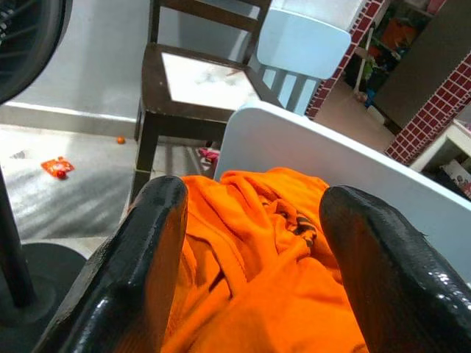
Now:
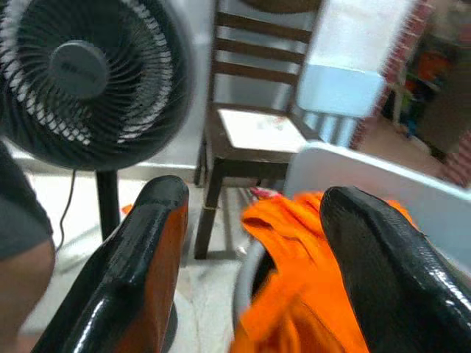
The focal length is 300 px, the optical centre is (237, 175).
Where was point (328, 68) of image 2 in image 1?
[293, 17]
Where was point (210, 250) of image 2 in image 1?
hidden
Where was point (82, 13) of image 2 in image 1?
out of view
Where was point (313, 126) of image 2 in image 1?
[270, 83]
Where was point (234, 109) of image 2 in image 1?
[180, 55]
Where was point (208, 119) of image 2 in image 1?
[146, 64]
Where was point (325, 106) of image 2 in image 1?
[286, 62]
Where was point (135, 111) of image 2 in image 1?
out of view
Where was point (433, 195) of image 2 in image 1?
[396, 179]
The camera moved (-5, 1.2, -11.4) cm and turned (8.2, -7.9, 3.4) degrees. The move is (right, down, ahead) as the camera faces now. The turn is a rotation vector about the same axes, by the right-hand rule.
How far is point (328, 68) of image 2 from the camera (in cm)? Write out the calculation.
Match in image 1: (293, 17)
Lens distortion: small
Corrected for the turn = (293, 17) rotated by (-8.2, 7.9, -3.4) degrees = (324, 60)
Disparity in y = 60 - 68 = -8 px, too small to triangulate
Depth: about 116.7 cm
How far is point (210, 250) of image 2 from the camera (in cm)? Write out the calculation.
Match in image 1: hidden, so can't triangulate
Depth: about 110.1 cm
